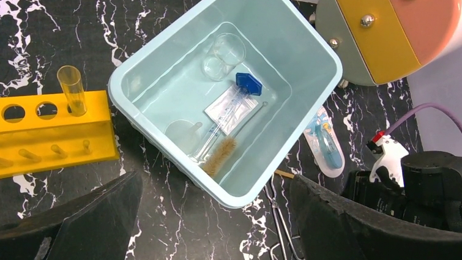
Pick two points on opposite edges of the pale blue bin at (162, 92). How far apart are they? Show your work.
Physical size ≈ 21.1 cm
Opposite edges: (170, 25), (295, 142)
Size in the image = √((295 - 170)² + (142 - 25)²) = 171 px
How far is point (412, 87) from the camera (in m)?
0.688
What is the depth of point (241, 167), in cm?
40.8
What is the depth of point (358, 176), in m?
0.425
